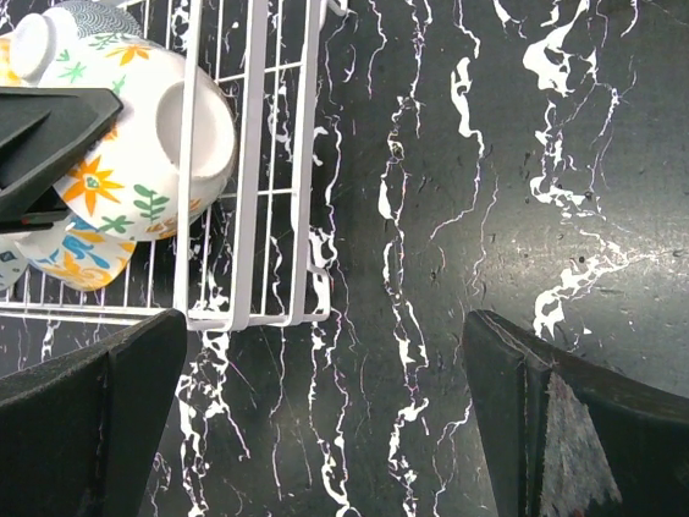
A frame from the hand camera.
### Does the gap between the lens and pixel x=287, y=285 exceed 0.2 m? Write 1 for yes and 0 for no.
1

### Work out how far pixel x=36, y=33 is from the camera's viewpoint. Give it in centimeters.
34.9 cm

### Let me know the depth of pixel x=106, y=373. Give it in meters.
0.097 m

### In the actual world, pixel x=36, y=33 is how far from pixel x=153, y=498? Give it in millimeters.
373 mm

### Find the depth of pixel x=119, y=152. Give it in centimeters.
24.4 cm

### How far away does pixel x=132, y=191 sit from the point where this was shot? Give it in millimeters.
255 mm

